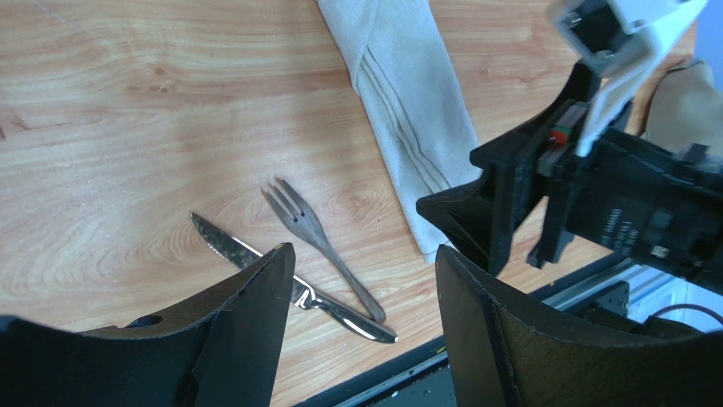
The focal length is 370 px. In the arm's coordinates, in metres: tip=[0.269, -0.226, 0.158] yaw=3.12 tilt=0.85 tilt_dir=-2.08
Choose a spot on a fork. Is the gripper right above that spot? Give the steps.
Fork: at (297, 216)
Spot straight below the gripper: (274, 205)
Error right in the image ≈ 0.017 m
Error up in the image ≈ -0.010 m
Image right, in the arm's axes = (cos(yaw), sin(yaw)) = (cos(3.12), sin(3.12)) = (-1.000, 0.022)
Image up, in the arm's axes = (-sin(yaw), cos(yaw)) = (-0.022, -1.000)
Move = error right × image right + error up × image up = 0.017 × (-1.000, 0.022) + (-0.010) × (-0.022, -1.000) = (-0.017, 0.010) m
New position = tip + move = (0.269, -0.226) + (-0.017, 0.010) = (0.252, -0.216) m
Distance to move = √((-0.017)² + 0.010²) = 0.01972 m
Lined up (within 0.02 m)? 0.01972 < 0.02, so yes
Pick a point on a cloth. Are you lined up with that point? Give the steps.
Cloth: at (385, 33)
Spot straight below the gripper: (274, 205)
Error right in the image ≈ 0.086 m
Error up in the image ≈ 0.132 m
Image right, in the arm's axes = (cos(yaw), sin(yaw)) = (cos(3.12), sin(3.12)) = (-1.000, 0.022)
Image up, in the arm's axes = (-sin(yaw), cos(yaw)) = (-0.022, -1.000)
Move = error right × image right + error up × image up = 0.086 × (-1.000, 0.022) + 0.132 × (-0.022, -1.000) = (-0.089, -0.130) m
New position = tip + move = (0.269, -0.226) + (-0.089, -0.130) = (0.180, -0.356) m
Distance to move = √((-0.089)² + (-0.130)²) = 0.158 m
Lined up (within 0.02 m)? 0.158 ≥ 0.02, so no
